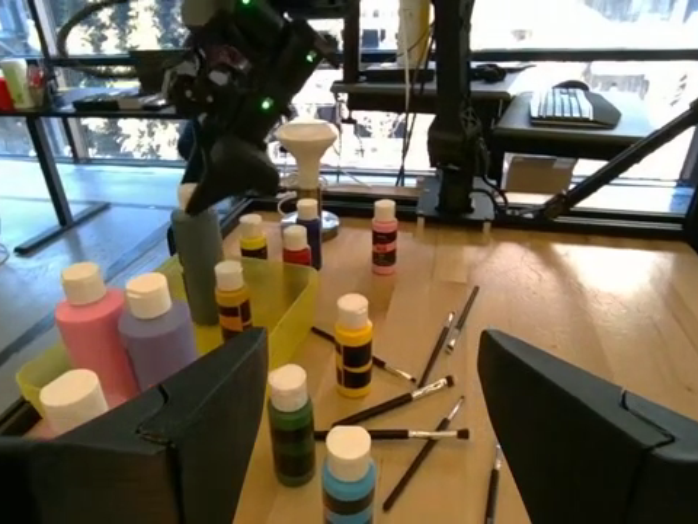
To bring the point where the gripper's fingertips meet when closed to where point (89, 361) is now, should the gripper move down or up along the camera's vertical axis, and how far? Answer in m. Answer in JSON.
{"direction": "down", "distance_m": 0.054}

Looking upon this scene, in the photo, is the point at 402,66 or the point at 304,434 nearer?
the point at 304,434

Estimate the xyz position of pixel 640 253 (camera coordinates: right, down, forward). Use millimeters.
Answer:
(428, -12, 707)

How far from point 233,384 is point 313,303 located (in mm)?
449

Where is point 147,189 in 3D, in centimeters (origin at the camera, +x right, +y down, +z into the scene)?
(-147.9, -52.8, 338.3)

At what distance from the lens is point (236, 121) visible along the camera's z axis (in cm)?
43.6

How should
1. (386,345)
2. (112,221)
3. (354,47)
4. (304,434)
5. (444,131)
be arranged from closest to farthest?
(304,434)
(386,345)
(444,131)
(354,47)
(112,221)

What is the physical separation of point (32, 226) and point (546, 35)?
3461 mm

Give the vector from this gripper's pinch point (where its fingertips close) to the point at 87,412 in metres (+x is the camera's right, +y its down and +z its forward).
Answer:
(-0.136, 0.055, 0.119)

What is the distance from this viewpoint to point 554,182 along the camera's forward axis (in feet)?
7.422

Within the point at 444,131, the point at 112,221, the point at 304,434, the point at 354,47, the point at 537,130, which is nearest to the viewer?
the point at 304,434

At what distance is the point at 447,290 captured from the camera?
0.618m

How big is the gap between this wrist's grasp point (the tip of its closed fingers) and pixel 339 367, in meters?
0.339

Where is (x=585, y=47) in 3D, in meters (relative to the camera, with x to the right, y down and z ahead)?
(1.495, -1.361, 3.040)

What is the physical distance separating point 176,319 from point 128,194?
3353 millimetres

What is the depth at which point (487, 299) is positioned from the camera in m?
0.600

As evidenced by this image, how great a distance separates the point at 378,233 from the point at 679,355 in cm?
36.0

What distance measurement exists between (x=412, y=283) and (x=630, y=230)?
38.1 cm

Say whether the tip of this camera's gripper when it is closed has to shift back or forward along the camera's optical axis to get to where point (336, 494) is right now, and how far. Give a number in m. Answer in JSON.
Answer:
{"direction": "forward", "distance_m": 0.171}

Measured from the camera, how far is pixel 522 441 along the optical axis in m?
0.088

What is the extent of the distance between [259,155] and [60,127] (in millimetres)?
4033

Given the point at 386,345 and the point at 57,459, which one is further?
the point at 386,345

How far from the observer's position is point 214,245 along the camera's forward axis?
0.512 m

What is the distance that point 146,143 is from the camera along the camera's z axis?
3.543 meters

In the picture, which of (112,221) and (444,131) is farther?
(112,221)

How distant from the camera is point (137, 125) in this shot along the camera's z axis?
349.5 cm

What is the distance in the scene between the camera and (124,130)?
11.585 ft
